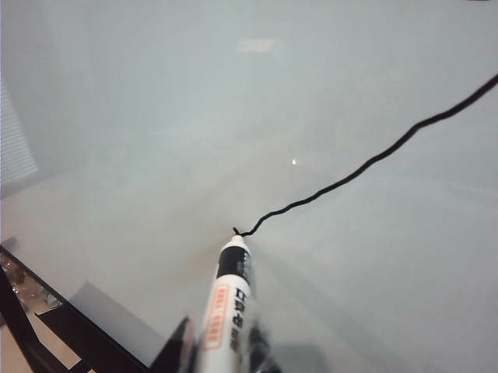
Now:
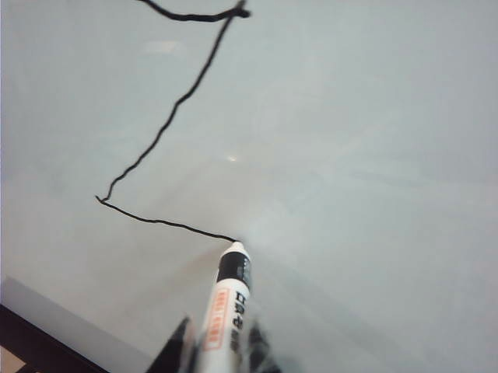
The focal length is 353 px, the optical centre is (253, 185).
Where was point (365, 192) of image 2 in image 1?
out of view
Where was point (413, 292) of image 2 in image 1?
out of view
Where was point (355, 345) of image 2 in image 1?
out of view
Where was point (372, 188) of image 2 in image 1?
out of view
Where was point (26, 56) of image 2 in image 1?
[168, 54]
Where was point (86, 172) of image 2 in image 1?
[223, 199]
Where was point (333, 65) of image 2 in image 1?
out of view
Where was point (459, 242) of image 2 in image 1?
out of view
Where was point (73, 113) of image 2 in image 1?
[223, 127]
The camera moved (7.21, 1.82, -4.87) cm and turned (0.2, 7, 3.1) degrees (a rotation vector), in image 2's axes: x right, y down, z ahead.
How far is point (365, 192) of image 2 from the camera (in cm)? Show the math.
In image 1: out of view, so can't triangulate
Depth by eye ~ 14.3 cm
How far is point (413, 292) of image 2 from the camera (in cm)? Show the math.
In image 1: out of view, so can't triangulate
Depth by eye ~ 15.1 cm
